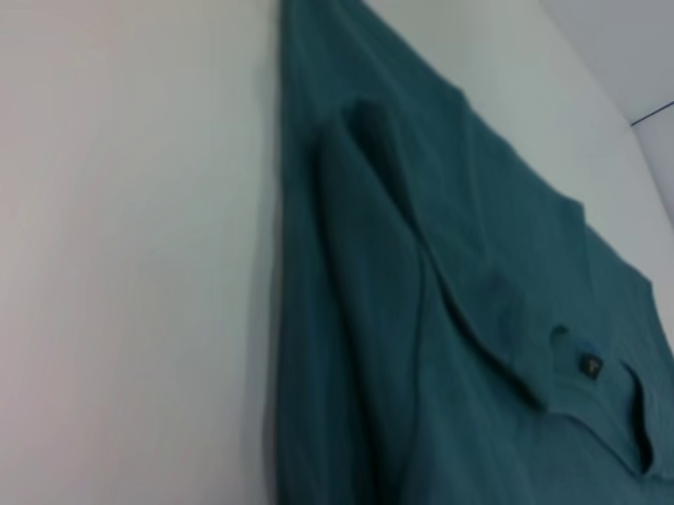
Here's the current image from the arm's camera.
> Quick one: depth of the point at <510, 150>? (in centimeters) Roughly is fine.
52
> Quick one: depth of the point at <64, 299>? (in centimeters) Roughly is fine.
17
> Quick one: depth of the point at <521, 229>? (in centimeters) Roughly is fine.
47
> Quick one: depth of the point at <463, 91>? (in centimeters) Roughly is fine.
51
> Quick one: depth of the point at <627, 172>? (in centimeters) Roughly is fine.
92
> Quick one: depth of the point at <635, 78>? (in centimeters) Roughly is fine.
108
